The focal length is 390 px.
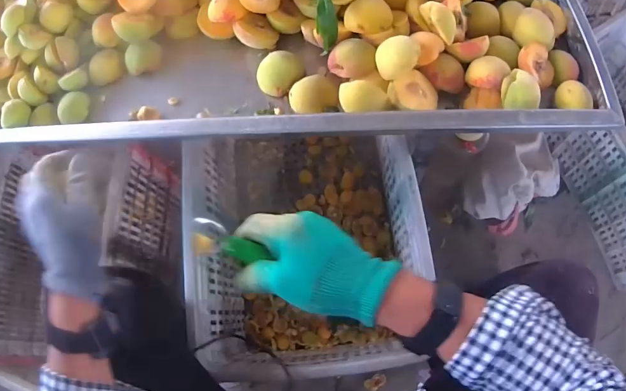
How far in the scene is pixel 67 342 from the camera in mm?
272

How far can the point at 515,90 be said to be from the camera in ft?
1.307

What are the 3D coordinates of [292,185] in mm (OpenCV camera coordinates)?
(-45, -23, 873)

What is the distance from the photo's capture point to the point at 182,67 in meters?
0.545

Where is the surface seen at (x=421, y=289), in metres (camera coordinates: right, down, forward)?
(0.084, 0.072, 0.286)

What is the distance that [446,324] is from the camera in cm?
26.7

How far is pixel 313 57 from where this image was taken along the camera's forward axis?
51.1cm

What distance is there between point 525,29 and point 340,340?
0.637m

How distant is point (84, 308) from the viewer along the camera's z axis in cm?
28.2

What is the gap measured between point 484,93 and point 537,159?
0.306 meters

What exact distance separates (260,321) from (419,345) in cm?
53.7

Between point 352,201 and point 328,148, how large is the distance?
5.49 inches

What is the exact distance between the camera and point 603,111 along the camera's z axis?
1.245ft

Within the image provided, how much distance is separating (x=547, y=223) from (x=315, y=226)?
74.6cm

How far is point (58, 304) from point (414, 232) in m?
0.463

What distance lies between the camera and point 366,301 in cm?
27.9

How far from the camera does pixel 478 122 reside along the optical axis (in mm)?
391

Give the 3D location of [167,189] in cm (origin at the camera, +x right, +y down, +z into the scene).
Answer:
(-30.6, -0.8, 78.8)
